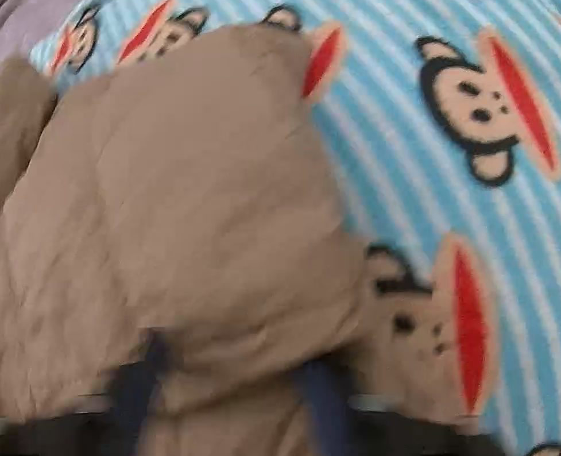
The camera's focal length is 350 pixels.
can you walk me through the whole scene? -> a puffy tan piece of fabric, maybe a garment, is lying on a blue and white striped cloth printed with cartoon animal faces that have red inner ears. blurry dark gripper parts show up along the bottom edge, close to the tan fabric.
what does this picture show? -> it's a close-up of a soft tan fabric item lying on a striped cloth with cartoon faces, with part of a gripper at the bottom.
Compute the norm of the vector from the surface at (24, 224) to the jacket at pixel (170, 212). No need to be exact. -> 11cm
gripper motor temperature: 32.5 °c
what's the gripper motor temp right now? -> 32.5 °c
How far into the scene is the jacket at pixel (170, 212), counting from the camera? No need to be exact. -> 13cm
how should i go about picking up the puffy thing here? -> pinch a fold of the soft fabric near an edge and lift slowly so it doesn't slip or drag the cloth under it.
